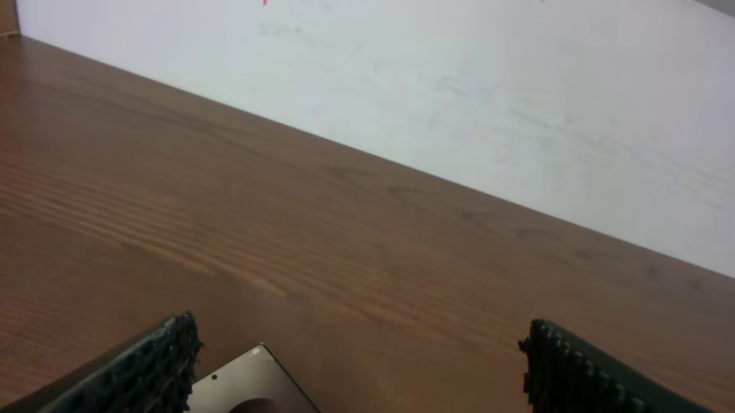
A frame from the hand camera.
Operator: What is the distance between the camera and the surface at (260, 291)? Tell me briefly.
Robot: About 30.7 centimeters from the camera.
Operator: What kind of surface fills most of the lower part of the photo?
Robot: A brown wood-grain surface
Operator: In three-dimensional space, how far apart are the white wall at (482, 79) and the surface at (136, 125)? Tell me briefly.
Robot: That's roughly 46.9 centimeters.
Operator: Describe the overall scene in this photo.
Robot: A brown wood-grain surface stretches across the view, with a plain white area behind it. Two dark, textured gripper fingers reach in from the bottom left and bottom right. Between them, near the left finger, part of a flat silvery plate with a dark rounded area shows at the bottom edge.
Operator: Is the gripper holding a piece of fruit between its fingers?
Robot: No, it isn't
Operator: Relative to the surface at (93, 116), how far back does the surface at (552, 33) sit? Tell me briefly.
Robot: I'd say 8.0 centimeters.
